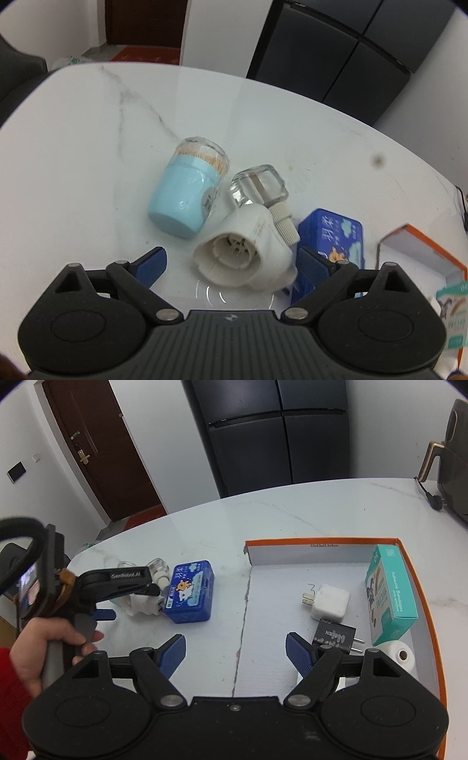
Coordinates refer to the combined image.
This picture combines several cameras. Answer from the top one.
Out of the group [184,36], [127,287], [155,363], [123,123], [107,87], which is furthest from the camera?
[184,36]

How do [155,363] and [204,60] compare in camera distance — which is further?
[204,60]

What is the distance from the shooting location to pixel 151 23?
1.29 metres

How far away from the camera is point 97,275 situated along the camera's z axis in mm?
85

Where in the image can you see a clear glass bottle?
(260, 186)

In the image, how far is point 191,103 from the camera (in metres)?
0.25

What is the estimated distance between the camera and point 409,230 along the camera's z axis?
18.2 centimetres

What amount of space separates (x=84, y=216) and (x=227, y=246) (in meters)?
0.12

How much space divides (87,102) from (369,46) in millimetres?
1145

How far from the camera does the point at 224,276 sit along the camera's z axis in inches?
5.61

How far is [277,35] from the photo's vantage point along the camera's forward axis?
76.4 cm

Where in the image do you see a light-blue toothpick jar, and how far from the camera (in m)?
[186,196], 0.145 m

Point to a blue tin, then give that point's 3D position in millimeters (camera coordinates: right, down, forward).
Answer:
(335,237), at (85, 30, 168)

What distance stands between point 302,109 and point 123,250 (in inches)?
11.76

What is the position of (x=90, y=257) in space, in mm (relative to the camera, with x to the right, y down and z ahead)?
(-113, 44, 144)

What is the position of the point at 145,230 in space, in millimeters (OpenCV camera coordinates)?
(-71, 24, 166)

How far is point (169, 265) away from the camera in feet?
0.52

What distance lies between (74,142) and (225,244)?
0.641ft

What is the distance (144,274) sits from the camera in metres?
0.11

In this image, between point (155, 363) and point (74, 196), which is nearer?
point (155, 363)
